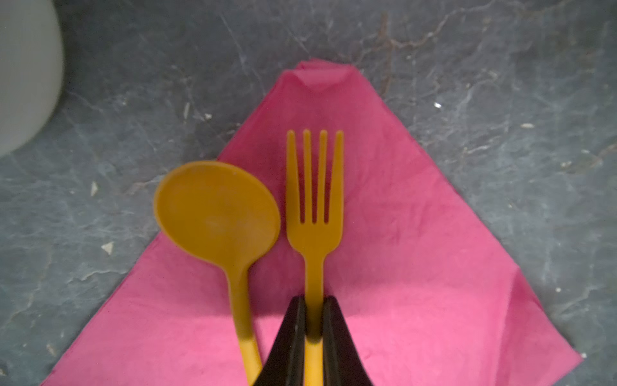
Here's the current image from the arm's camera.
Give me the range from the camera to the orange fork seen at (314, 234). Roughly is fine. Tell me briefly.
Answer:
Depth: 8cm.
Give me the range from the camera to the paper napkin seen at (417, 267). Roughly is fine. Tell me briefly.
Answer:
Depth: 9cm.
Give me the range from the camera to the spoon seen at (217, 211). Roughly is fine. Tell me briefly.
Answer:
Depth: 7cm.
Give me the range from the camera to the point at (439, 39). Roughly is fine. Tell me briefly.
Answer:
Depth: 7cm.
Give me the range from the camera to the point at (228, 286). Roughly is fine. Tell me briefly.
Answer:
Depth: 9cm.
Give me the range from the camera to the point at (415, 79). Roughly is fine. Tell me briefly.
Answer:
Depth: 8cm.
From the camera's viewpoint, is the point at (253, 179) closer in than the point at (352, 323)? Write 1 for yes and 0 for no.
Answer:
1
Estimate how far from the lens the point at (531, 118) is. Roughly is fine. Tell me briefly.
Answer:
The depth is 8cm.
